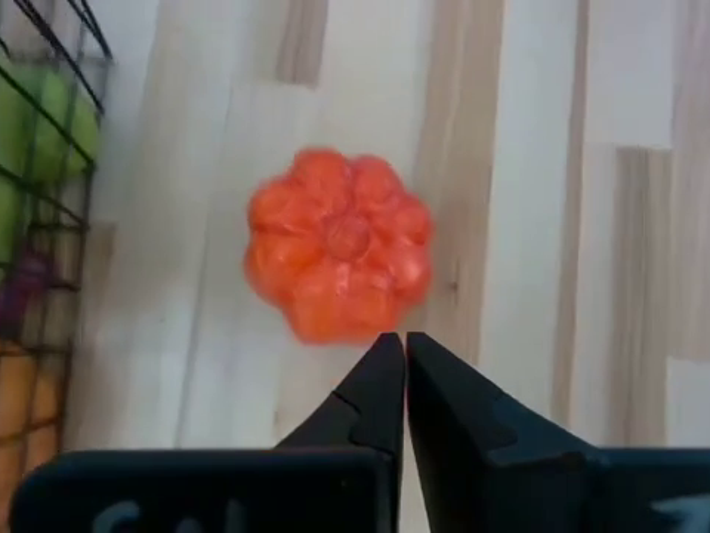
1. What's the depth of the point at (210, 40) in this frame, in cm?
24.2 cm
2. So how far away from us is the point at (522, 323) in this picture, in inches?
8.7 in
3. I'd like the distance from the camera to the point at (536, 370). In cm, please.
21.7 cm
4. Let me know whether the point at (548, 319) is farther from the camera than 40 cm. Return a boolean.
false
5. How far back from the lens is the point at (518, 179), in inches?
9.0 in
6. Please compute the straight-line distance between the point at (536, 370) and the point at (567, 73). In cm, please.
14.7 cm
